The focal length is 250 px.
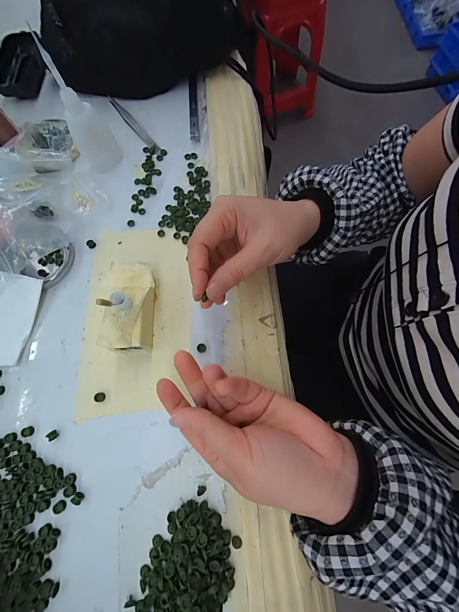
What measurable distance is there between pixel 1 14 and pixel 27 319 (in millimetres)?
590

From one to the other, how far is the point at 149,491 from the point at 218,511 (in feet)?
0.198

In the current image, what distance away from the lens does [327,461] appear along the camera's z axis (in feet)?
0.529

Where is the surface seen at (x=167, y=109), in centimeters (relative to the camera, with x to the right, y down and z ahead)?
(-8.5, -26.9, 34.9)

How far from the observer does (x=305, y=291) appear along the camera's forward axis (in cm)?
45.4

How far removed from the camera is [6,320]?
256 millimetres

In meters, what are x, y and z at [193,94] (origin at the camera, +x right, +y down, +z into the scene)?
(-0.049, -0.293, 0.353)

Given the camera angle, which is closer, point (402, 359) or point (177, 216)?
point (402, 359)

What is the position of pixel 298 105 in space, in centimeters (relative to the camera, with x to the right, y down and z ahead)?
(35.6, -103.4, 131.4)

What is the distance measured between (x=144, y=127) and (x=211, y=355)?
0.312 m

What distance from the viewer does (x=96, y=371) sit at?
247mm

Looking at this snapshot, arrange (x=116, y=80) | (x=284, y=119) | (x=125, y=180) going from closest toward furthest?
(x=125, y=180)
(x=116, y=80)
(x=284, y=119)

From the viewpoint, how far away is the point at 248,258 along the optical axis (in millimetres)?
200

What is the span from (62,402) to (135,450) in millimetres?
85

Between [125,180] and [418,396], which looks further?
[125,180]

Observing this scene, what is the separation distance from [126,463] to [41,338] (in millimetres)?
149

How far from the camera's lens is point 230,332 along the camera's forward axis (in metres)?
0.254

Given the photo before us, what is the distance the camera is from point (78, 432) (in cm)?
23.1

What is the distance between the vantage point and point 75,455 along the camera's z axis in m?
0.226

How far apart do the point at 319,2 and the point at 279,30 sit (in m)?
0.166

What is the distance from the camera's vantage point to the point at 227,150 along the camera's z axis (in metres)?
0.314

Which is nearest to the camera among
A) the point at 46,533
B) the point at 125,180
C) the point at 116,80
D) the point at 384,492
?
the point at 384,492

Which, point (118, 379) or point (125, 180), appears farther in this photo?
point (125, 180)
